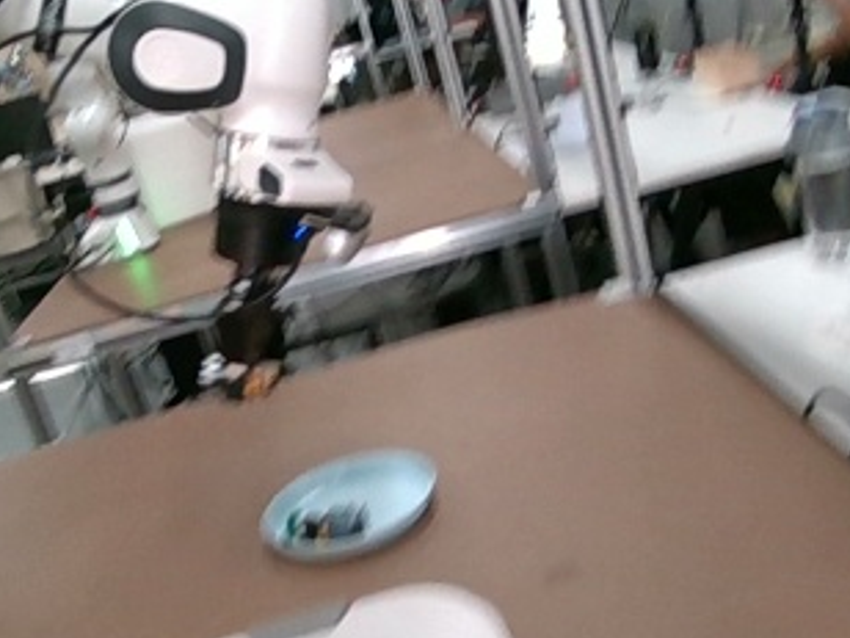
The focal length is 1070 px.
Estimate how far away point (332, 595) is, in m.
0.99
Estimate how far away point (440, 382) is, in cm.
140.6
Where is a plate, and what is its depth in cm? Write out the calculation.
Location: (384, 487)
Endpoints: (262, 536), (435, 478)
Span in the image = sqrt((435 - 262)**2 + (536 - 478)**2) = 182 px
True span ~ 18.9 cm
Distance = focal length * true span / span in the image = 1070 * 18.9 / 182 = 111.1 cm
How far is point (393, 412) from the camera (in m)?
1.36
